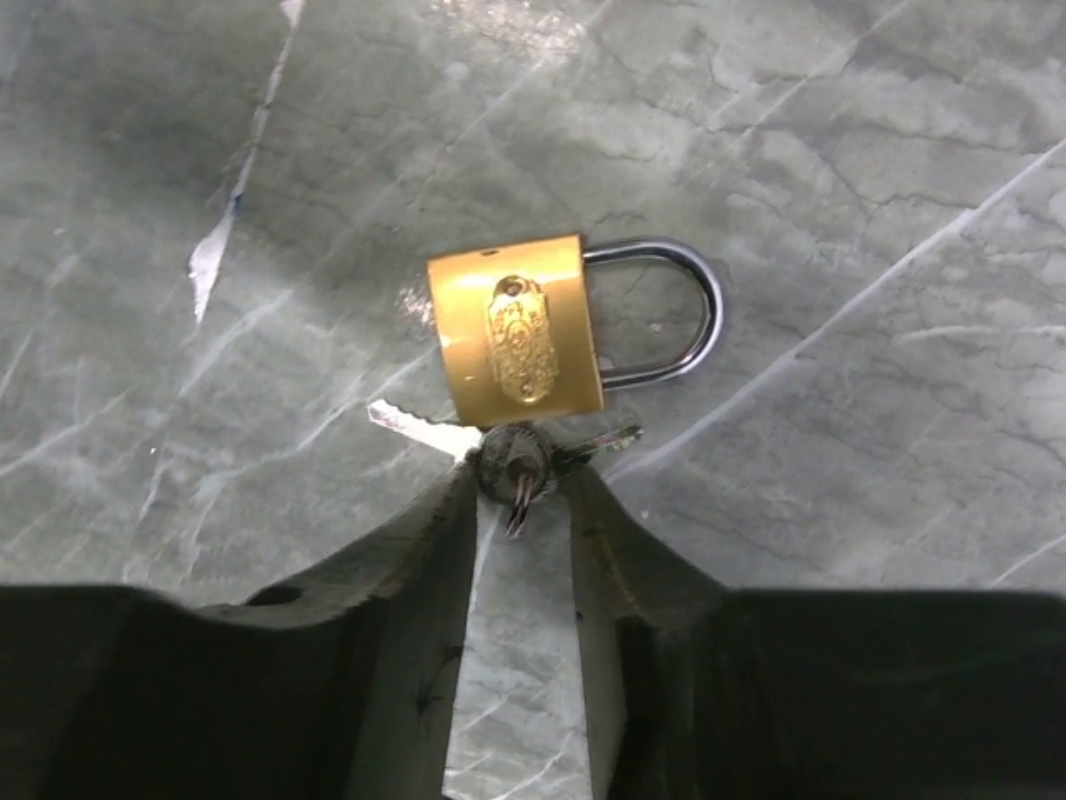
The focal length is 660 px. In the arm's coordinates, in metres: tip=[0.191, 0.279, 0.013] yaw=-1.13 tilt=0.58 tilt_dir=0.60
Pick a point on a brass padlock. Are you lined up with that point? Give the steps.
Brass padlock: at (508, 304)
Spot straight below the gripper: (521, 476)
Error right in the image ≈ 0.000 m
Error up in the image ≈ 0.041 m
Image right, in the arm's axes = (cos(yaw), sin(yaw)) = (cos(-1.13), sin(-1.13)) = (0.427, -0.904)
Image up, in the arm's axes = (-sin(yaw), cos(yaw)) = (0.904, 0.427)
Move = error right × image right + error up × image up = 0.000 × (0.427, -0.904) + 0.041 × (0.904, 0.427) = (0.037, 0.018) m
Goal = tip + move = (0.191, 0.279) + (0.037, 0.018) = (0.228, 0.297) m
Length of the move = √(0.037² + 0.018²) = 0.041 m
Lined up (within 0.02 m)? 0.041 ≥ 0.02, so no
